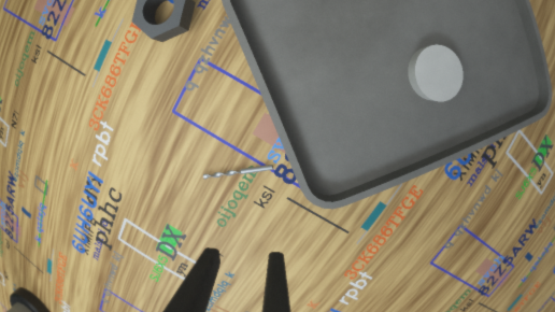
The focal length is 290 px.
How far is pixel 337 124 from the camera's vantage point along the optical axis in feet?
0.66

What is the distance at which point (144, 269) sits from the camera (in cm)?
24.4

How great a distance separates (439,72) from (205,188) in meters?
0.20

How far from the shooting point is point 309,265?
0.766ft

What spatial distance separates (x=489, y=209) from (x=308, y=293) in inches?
7.40

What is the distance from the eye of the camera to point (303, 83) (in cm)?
19.6

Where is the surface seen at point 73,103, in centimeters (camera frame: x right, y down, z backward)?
(-17.9, -4.8, -20.9)

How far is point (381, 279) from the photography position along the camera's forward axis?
0.770 feet

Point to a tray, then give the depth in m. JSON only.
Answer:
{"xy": [360, 73], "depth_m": 0.193}

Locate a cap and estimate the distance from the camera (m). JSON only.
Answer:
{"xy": [436, 73], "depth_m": 0.177}

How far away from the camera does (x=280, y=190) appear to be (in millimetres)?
219

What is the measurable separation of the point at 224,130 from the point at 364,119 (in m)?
0.10

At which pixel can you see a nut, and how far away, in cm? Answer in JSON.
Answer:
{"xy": [152, 4], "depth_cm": 17.9}

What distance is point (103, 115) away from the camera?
0.21m

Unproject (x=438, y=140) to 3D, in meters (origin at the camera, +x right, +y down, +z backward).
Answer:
(0.125, -0.013, -0.201)

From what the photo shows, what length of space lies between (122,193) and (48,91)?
12.3cm

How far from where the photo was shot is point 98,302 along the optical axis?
262 millimetres
